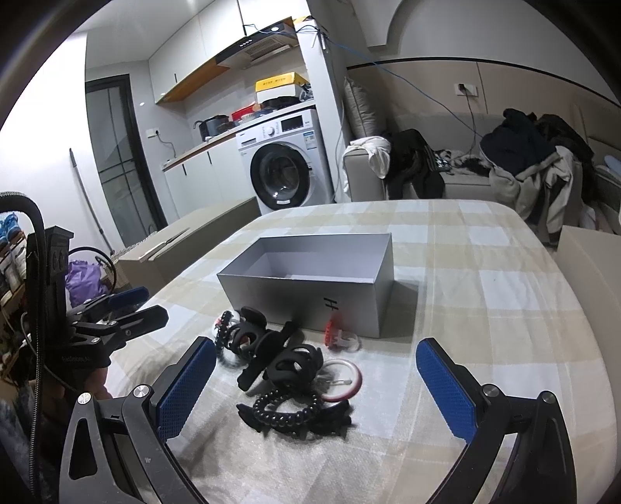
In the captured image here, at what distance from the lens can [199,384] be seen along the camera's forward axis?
0.083 metres

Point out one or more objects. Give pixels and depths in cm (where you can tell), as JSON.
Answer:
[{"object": "clothes-strewn sofa", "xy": [485, 171], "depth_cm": 93.4}, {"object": "open grey box", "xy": [311, 291], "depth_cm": 21.6}, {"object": "washing machine", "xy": [283, 167], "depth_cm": 150.3}, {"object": "red flower ring", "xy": [330, 334]}, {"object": "pink ring", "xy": [344, 382]}]

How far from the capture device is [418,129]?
1.333m

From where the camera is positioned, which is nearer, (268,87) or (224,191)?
(268,87)

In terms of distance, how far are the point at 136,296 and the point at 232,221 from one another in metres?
0.494

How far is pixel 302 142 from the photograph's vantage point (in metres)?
1.301

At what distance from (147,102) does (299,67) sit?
164.4cm

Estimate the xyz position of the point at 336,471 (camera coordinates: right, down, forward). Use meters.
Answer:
(0.013, 0.135, 0.117)

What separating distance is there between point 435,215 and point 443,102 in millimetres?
1521

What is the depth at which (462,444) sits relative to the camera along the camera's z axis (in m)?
0.107

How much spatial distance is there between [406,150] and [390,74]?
808 millimetres

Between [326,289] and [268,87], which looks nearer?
[326,289]

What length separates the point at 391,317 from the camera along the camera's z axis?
0.236m

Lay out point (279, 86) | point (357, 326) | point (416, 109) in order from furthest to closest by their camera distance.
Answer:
point (416, 109), point (279, 86), point (357, 326)

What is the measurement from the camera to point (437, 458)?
0.106 meters

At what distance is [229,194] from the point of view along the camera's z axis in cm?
182.1

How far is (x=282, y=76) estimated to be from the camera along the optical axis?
121.2 cm

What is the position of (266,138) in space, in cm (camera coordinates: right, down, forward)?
(-33.0, -84.4, 136.1)
